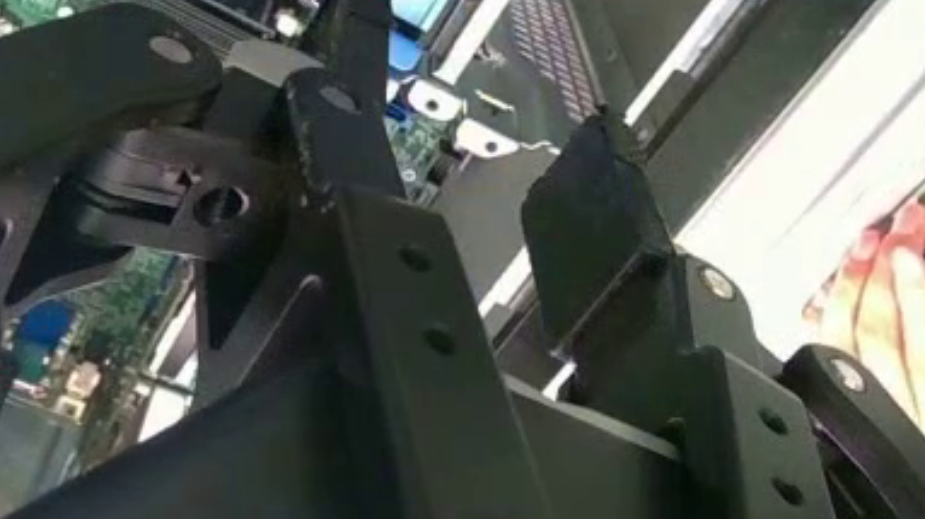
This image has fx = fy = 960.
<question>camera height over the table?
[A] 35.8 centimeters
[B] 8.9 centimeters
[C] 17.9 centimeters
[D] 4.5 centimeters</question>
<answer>[A]</answer>
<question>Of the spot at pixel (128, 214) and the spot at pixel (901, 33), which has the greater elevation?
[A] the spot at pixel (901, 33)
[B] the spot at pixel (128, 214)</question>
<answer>[B]</answer>
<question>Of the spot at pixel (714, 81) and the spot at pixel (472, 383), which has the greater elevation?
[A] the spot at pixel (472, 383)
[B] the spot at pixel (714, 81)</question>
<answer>[A]</answer>
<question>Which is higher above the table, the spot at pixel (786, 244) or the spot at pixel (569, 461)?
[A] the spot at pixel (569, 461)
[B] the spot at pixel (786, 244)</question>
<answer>[A]</answer>
